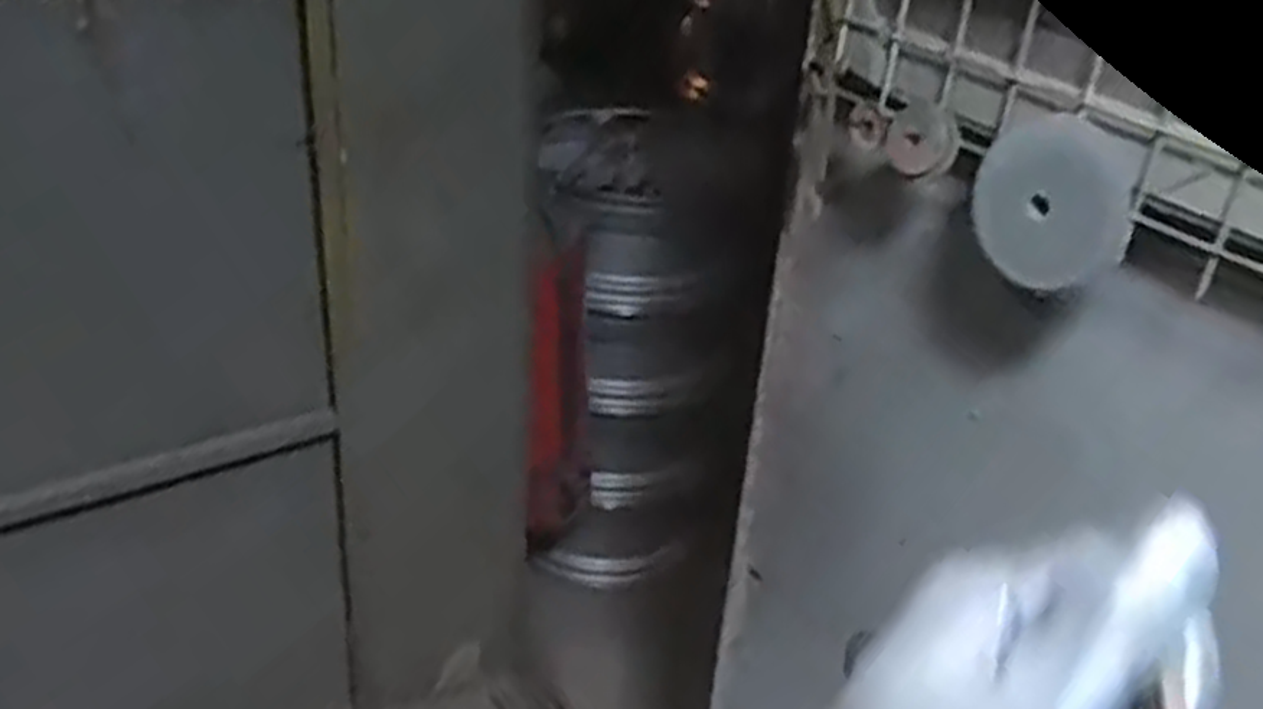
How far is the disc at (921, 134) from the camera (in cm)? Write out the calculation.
Edges: (921, 99), (921, 177)
Real span ≈ 5.4 cm
Span in the image = 177 - 99 = 78 px
Focal length ≈ 1130 px
Depth = focal length · real span / span in the image = 1130 · 5.4 / 78 = 78.2 cm
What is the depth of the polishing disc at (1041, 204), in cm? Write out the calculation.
Edges: (1050, 113), (1050, 293)
Real span ≈ 11.4 cm
Span in the image = 293 - 113 = 180 px
Depth = focal length · real span / span in the image = 1130 · 11.4 / 180 = 71.6 cm
